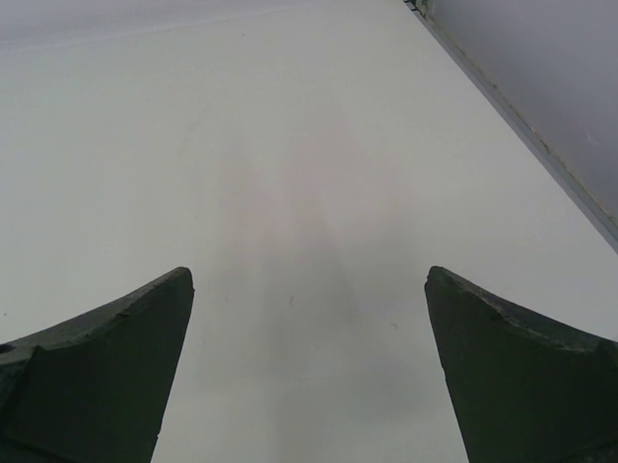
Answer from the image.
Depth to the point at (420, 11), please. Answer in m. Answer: 0.564
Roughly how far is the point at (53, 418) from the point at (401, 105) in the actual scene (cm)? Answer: 39.5
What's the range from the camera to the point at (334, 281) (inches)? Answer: 11.1
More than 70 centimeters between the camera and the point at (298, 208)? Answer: No
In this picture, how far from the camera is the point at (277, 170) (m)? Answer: 0.352
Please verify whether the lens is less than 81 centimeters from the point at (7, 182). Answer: Yes
